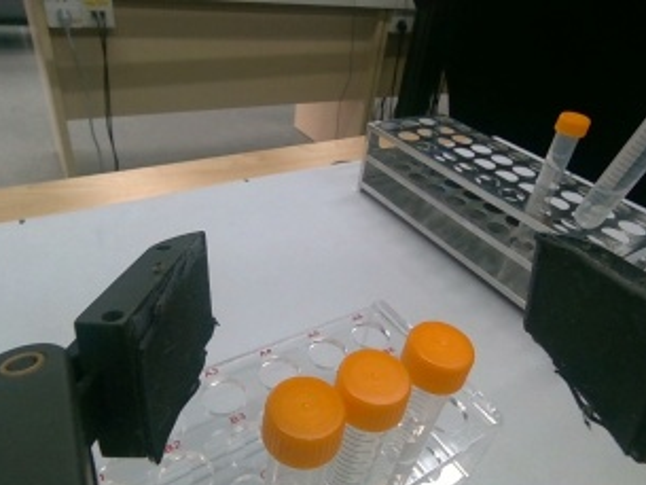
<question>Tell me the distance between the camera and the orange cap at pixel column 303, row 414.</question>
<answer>114 mm</answer>
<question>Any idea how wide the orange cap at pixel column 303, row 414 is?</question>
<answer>20 mm</answer>
